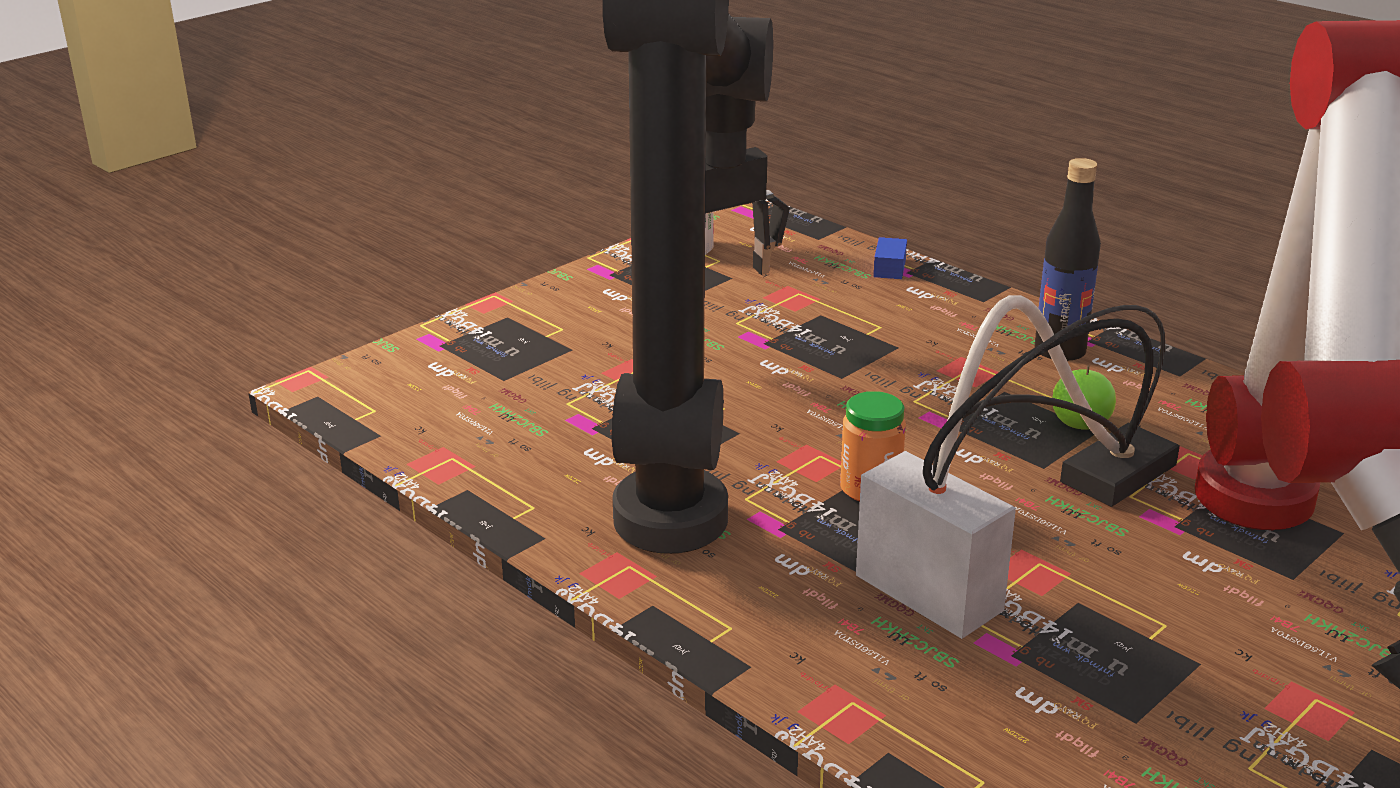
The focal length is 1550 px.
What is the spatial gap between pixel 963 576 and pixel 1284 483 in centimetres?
38.7

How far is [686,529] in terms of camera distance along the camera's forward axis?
57.05 inches

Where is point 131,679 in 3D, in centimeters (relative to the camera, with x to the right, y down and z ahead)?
(-93.7, 47.1, 255.1)

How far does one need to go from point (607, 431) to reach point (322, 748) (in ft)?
3.37

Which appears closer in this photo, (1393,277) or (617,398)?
(1393,277)

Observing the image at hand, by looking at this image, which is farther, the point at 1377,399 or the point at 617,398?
the point at 617,398

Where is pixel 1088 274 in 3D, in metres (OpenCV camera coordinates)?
(0.437, -0.134, 1.739)

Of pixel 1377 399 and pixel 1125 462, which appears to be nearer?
pixel 1377 399

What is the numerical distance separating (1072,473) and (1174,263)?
254.7 cm

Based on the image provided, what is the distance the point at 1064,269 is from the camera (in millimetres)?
1735

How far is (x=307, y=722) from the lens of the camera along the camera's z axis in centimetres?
245.8

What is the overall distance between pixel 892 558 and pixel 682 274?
31.5 centimetres

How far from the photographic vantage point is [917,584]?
1369mm

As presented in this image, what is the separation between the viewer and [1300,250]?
4.427 feet

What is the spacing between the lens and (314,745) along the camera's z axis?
2412 mm

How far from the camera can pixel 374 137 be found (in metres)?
4.75

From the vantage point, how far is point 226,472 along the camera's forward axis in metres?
3.10

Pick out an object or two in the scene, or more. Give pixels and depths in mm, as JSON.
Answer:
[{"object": "jar", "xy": [870, 436], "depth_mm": 1493}, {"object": "bottle", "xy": [1071, 260], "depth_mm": 1727}]
